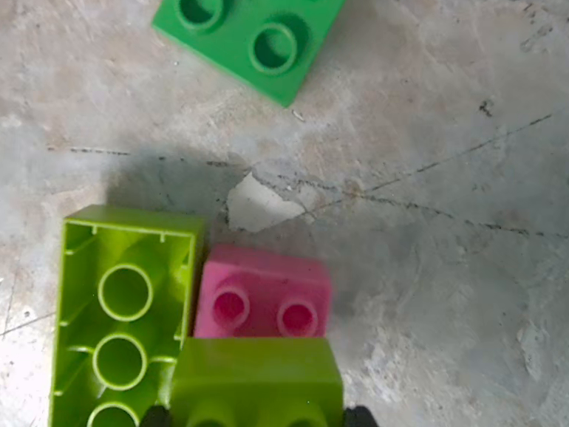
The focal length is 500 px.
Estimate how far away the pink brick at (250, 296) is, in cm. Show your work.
True size ≈ 3.2 cm
Edges: (200, 289), (331, 308)
Size in pixels = sqrt((331 - 200)^2 + (308 - 289)^2) = 132 px
Distance = focal length * true size / size in pixels = 500 * 3.2 / 132 = 12.1 cm
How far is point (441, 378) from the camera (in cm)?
14.2
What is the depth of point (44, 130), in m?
0.139
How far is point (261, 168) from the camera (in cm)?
13.9
